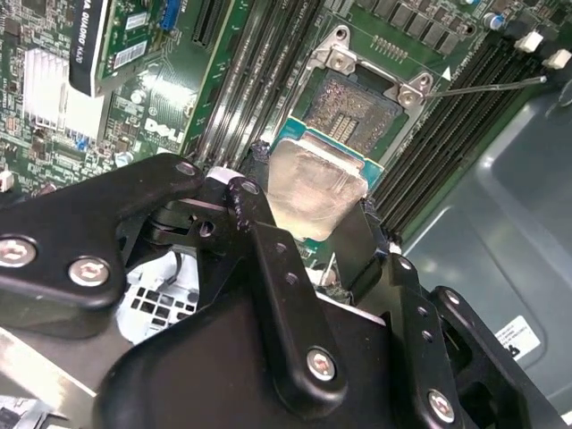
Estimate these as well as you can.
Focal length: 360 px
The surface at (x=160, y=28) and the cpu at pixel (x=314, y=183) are 0.118 meters apart.
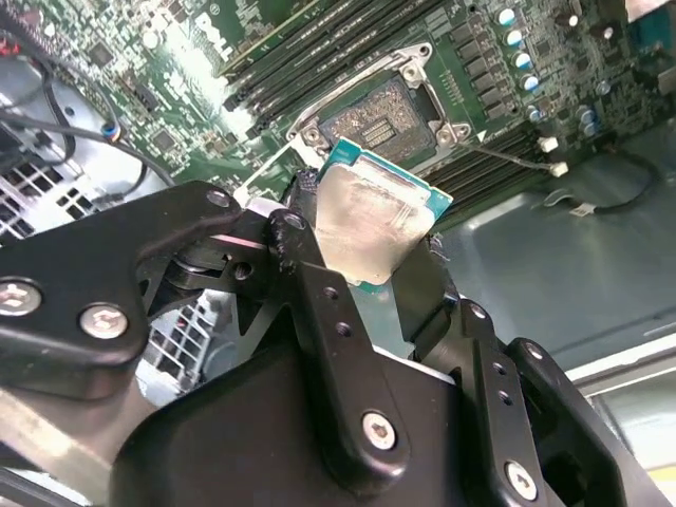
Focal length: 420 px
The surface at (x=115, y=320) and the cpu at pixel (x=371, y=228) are 0.099 meters apart.
